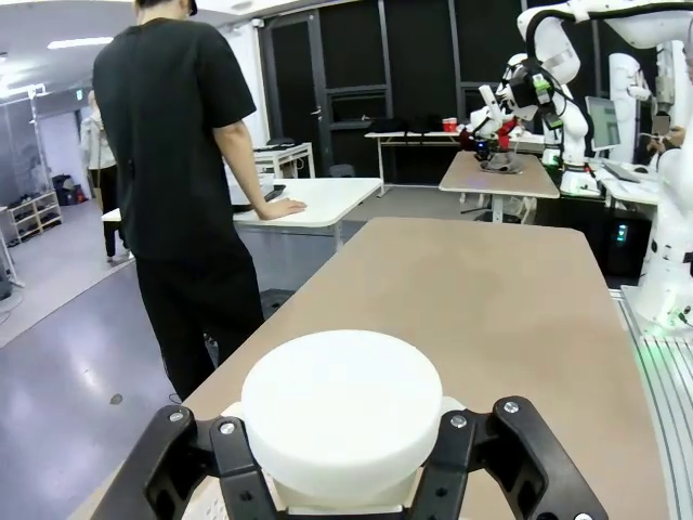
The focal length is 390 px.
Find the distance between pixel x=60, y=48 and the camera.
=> 362.6cm
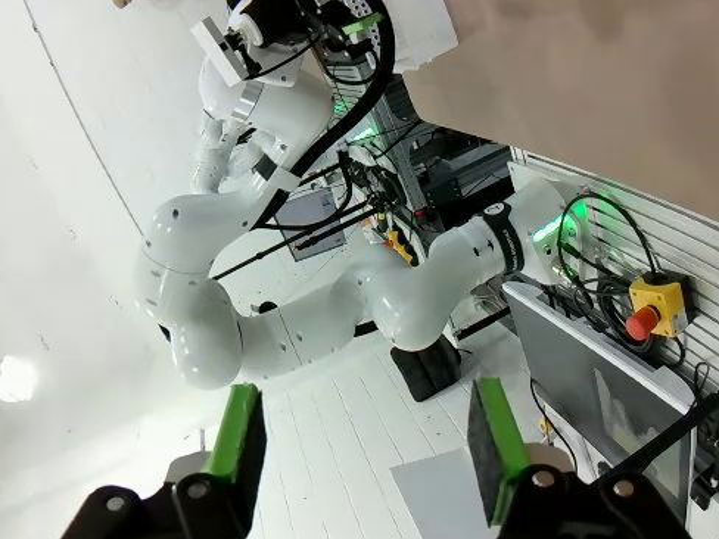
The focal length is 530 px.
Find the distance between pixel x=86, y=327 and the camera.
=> 433.7cm
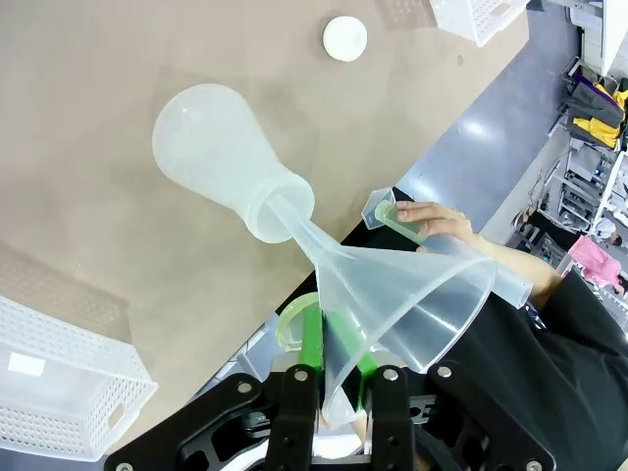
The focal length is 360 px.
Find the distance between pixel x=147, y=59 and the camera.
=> 26.0cm
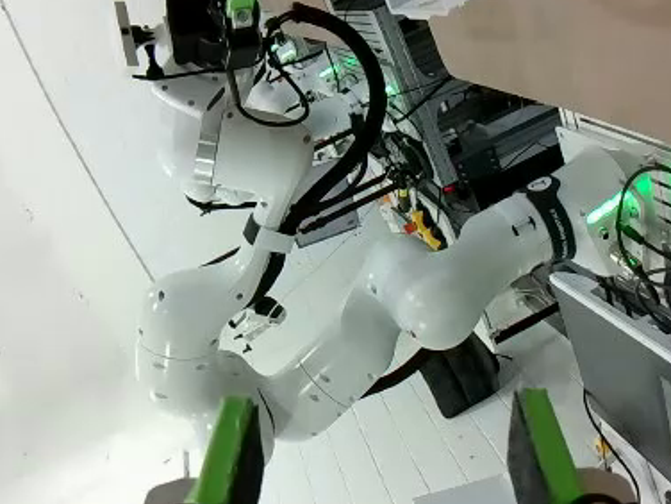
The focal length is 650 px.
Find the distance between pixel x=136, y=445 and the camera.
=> 391.6cm
